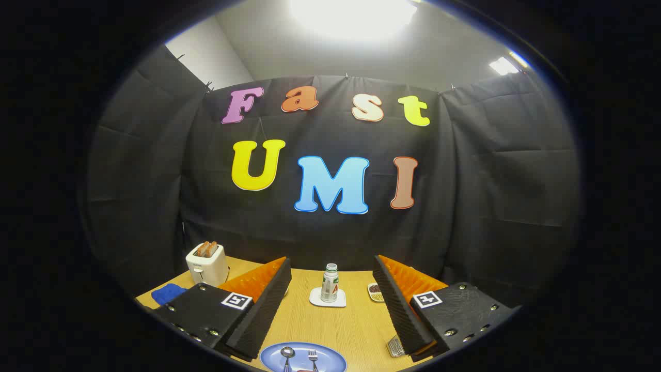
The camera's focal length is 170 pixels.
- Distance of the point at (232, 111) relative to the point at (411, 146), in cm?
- About 98.7 centimeters
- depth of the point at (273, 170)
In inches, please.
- About 28.9 inches
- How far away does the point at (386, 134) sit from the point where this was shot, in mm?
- About 743 millimeters
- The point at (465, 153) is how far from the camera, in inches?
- About 26.3 inches
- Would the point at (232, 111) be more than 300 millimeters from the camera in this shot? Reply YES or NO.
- YES
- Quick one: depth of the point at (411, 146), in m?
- About 0.748 meters
